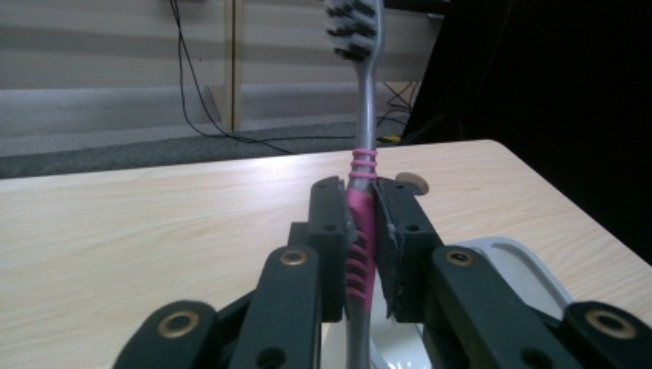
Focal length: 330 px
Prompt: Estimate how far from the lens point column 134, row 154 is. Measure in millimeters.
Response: 1348 millimeters

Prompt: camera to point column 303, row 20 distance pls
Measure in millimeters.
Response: 1361 millimeters

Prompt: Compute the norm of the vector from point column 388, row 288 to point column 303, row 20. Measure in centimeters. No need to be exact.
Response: 146 centimeters

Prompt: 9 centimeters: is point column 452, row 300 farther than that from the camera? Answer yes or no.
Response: no

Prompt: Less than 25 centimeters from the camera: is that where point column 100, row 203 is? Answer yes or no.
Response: no

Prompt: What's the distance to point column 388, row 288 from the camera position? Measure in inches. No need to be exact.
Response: 3 inches

